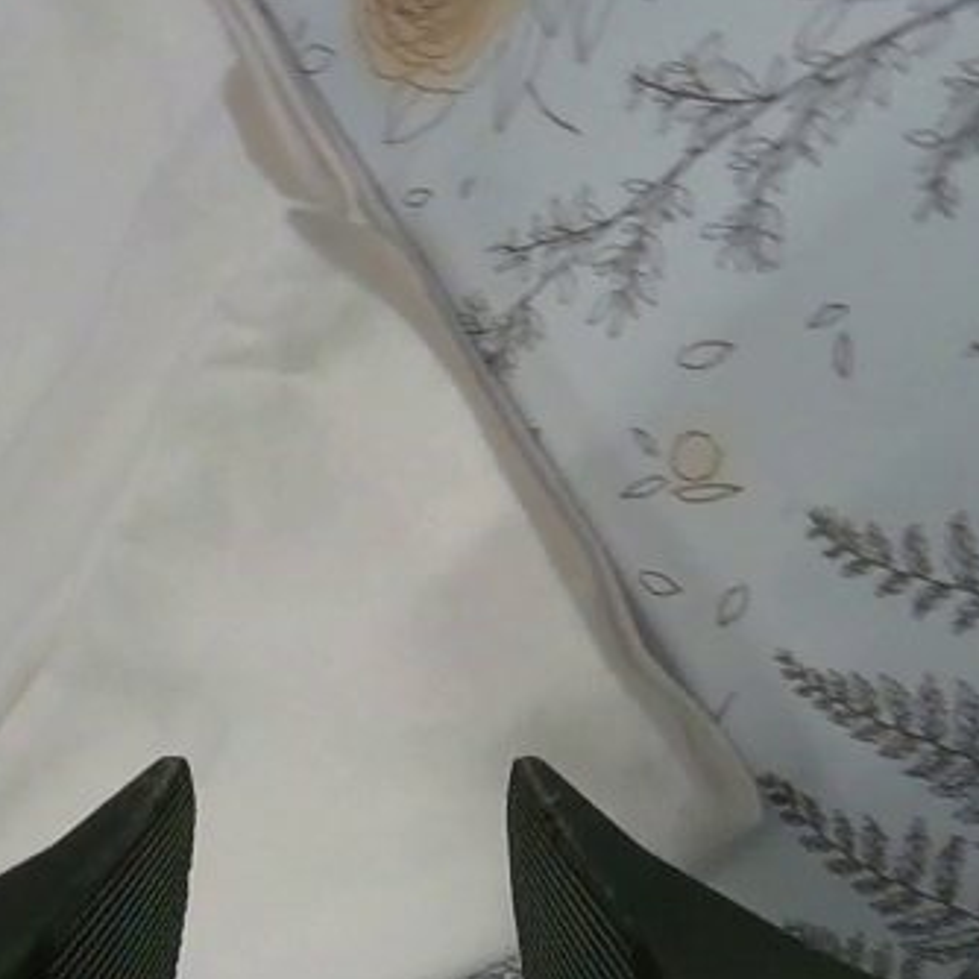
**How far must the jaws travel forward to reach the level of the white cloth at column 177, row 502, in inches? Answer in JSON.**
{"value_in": 4.2}

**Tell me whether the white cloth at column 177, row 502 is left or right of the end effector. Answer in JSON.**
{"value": "left"}

